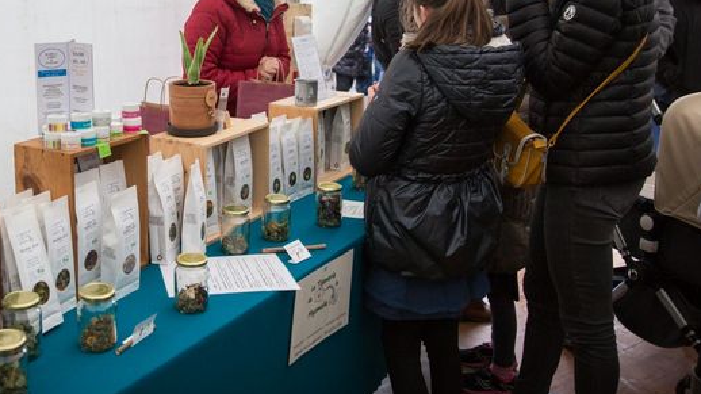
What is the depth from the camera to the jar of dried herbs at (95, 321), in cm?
129.4
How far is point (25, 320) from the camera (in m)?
1.22
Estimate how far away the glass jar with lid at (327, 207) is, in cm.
193.9
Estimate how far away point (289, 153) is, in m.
2.08
